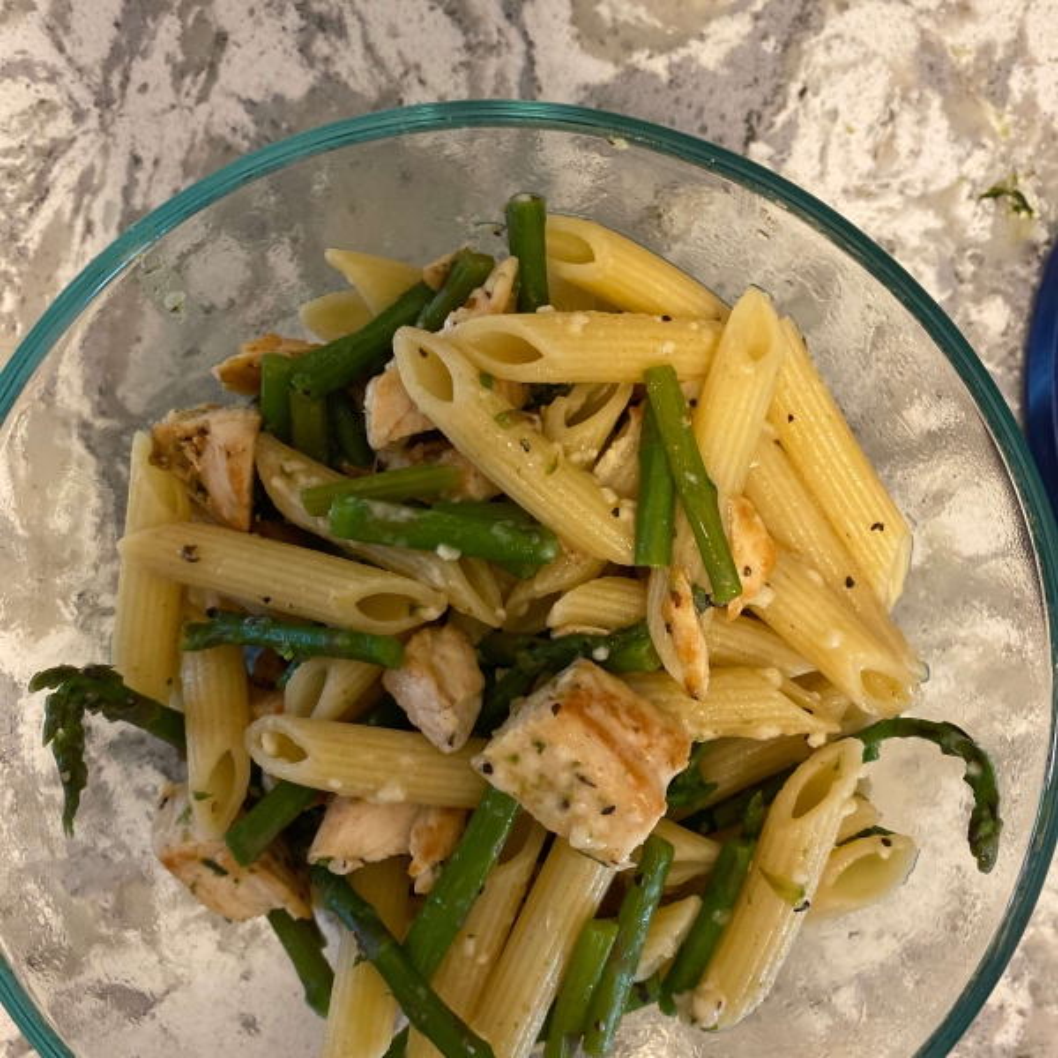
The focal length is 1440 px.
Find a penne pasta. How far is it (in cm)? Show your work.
Location: (284, 575)
Opposite edges: (122, 540), (439, 614)
Size in the image = √((439 - 122)² + (614 - 540)²) = 326 px
Actual size ≈ 5.2 cm
Distance = focal length · actual size / size in the image = 1440 · 5.2 / 326 = 23.0 cm
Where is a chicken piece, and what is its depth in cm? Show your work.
Location: (588, 760)
Opposite edges: (512, 715), (665, 808)
Size in the image = √((665 - 512)² + (808 - 715)²) = 179 px
Actual size ≈ 2.8 cm
Distance = focal length · actual size / size in the image = 1440 · 2.8 / 179 = 22.5 cm
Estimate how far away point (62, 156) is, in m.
0.281
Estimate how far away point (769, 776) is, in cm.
25.0
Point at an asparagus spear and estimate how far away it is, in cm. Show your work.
Location: (692, 482)
Opposite edges: (656, 367), (730, 600)
Size in the image = √((730 - 656)² + (600 - 367)²) = 244 px
Actual size ≈ 3.8 cm
Distance = focal length · actual size / size in the image = 1440 · 3.8 / 244 = 22.4 cm
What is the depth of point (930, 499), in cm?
26.6
